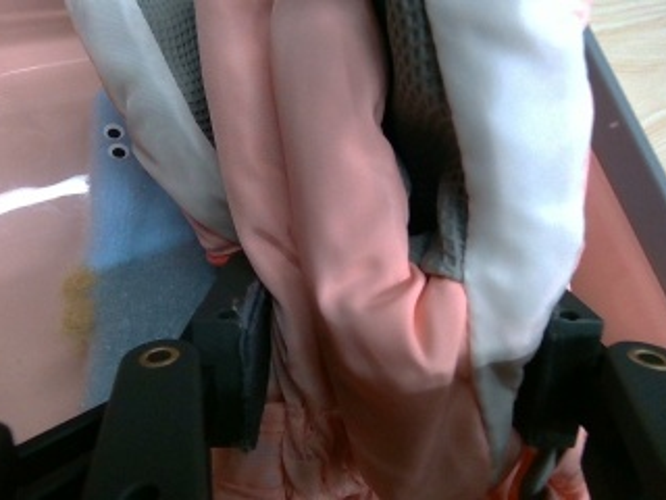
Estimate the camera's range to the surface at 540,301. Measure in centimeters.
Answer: 6.9
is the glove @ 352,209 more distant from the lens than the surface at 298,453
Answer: No.
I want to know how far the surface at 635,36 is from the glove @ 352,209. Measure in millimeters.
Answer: 325
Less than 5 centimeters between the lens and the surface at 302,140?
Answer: No.
